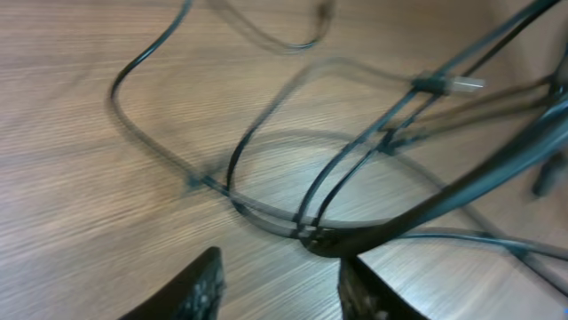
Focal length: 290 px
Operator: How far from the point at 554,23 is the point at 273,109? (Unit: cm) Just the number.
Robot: 71.3
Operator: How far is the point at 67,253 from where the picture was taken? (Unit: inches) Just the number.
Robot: 6.6
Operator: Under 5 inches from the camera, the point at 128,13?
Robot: nope
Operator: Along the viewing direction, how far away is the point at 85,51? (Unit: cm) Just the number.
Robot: 19.5
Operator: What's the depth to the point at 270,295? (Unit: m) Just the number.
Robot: 0.228
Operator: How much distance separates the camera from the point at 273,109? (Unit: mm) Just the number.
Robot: 266
